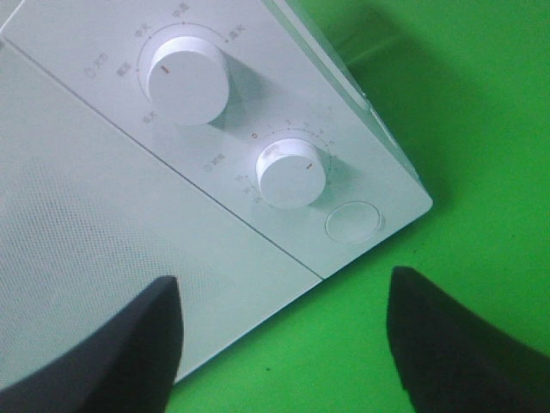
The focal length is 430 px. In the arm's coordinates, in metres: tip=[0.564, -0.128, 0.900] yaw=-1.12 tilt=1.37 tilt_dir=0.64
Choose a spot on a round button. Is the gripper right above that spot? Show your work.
Round button: at (351, 221)
Spot straight below the gripper: below the picture
Offset right in the picture ≈ -0.017 m
Offset up in the picture ≈ 0.128 m
Picture right, in the arm's axes = (cos(yaw), sin(yaw)) = (cos(-1.12), sin(-1.12)) = (0.436, -0.900)
Picture up, in the arm's axes = (-sin(yaw), cos(yaw)) = (0.900, 0.436)
Move = offset right × picture right + offset up × picture up = -0.017 × (0.436, -0.900) + 0.128 × (0.900, 0.436) = (0.108, 0.071) m
Goal = tip + move = (0.564, -0.128) + (0.108, 0.071) = (0.672, -0.057) m
Length of the move = √(0.108² + 0.071²) = 0.129 m
Lined up (within 0.02 m)? 0.129 ≥ 0.02, so no
